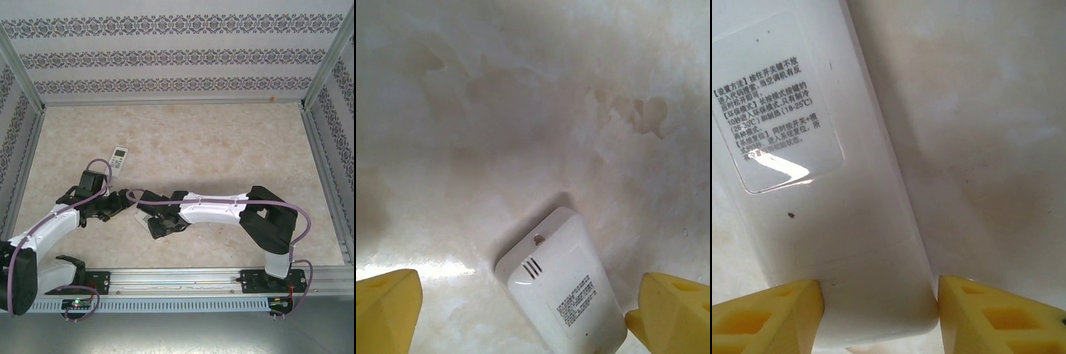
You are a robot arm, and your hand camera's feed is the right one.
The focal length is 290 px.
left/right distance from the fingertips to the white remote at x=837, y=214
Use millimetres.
11 mm to the left.
